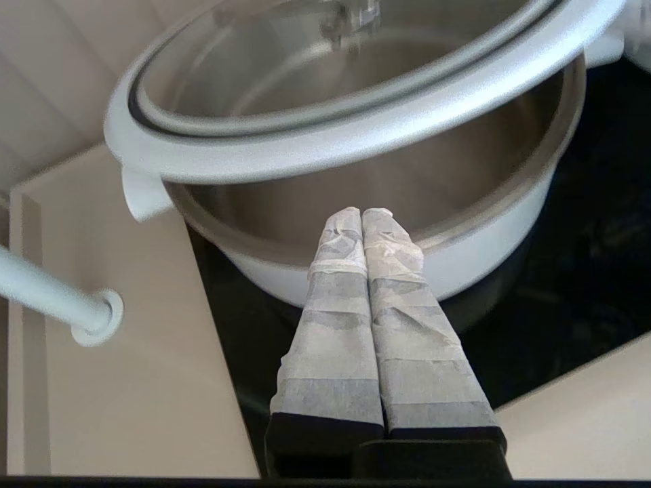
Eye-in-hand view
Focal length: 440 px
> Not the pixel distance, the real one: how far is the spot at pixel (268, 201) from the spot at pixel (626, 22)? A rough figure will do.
Around 13 inches, point to point.
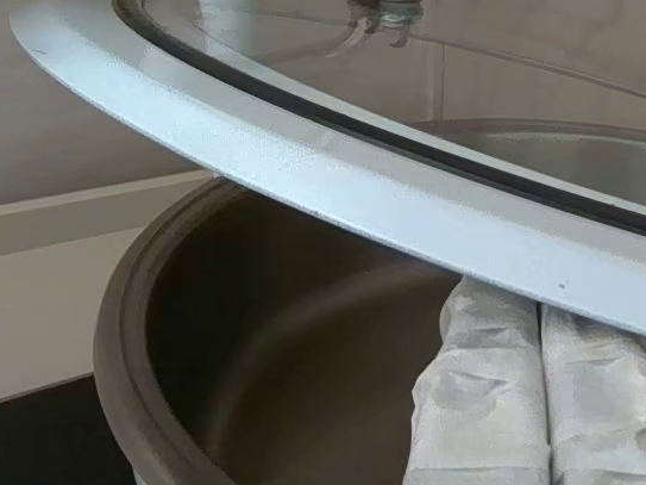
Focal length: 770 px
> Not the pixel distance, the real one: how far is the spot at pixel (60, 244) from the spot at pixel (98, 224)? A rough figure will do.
Around 1 inch, point to point.
